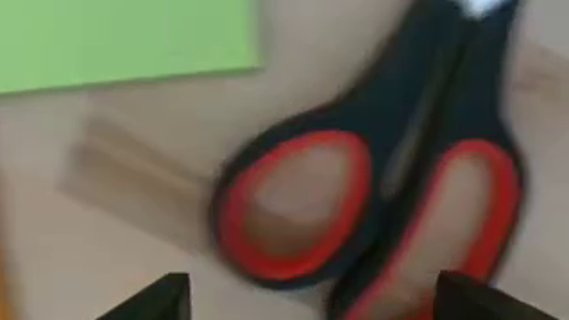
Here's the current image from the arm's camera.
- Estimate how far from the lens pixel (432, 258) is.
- 6.3 in.
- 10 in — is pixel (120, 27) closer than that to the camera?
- Yes.
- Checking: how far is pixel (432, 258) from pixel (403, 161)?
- 1.1 in.
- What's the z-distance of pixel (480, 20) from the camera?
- 6.0 in.
